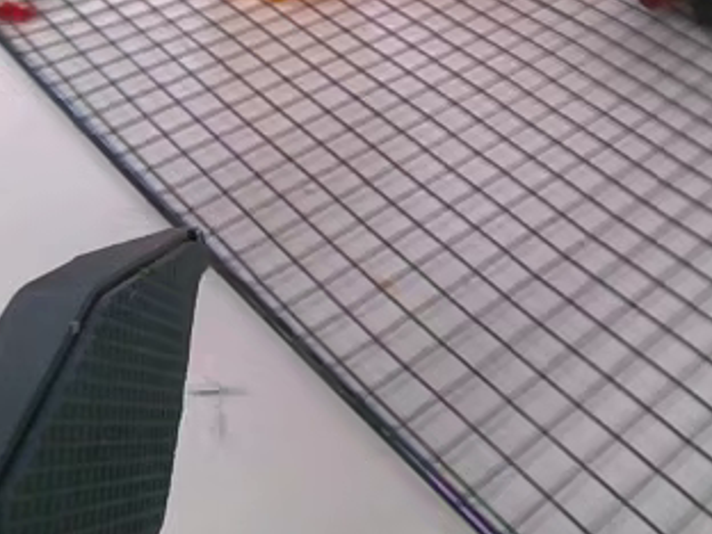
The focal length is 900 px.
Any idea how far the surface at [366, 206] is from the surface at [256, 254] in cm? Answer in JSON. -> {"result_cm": 3.9}
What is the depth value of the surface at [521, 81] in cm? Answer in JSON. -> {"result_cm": 33.1}
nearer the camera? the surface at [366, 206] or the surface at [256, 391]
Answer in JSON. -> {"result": "surface at [256, 391]"}
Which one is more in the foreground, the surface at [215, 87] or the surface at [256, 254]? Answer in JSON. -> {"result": "surface at [256, 254]"}
